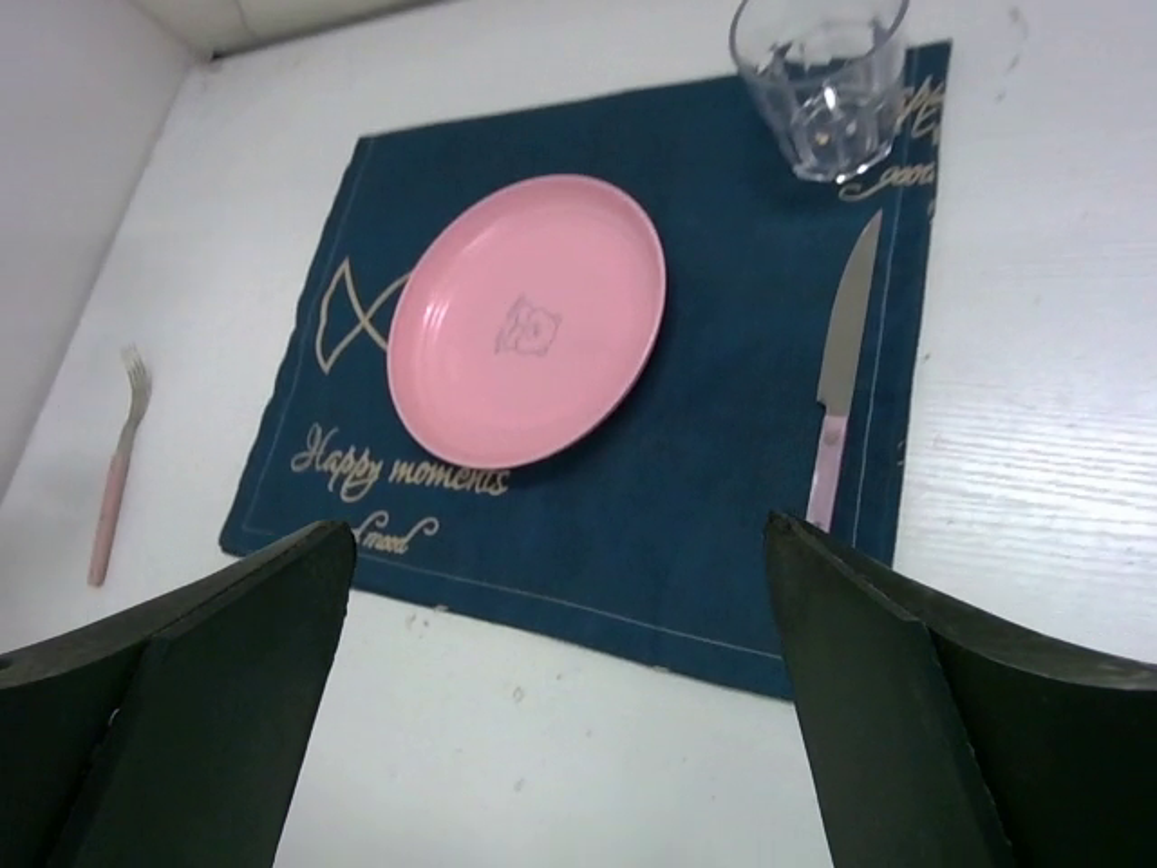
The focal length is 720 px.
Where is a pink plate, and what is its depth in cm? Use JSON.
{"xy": [528, 315], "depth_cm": 46.7}
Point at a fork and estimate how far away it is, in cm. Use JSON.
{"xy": [138, 375], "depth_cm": 65.1}
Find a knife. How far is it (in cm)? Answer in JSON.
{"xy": [850, 308], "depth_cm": 37.6}
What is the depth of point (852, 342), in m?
0.37
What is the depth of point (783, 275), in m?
0.40
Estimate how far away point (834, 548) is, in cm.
11.8
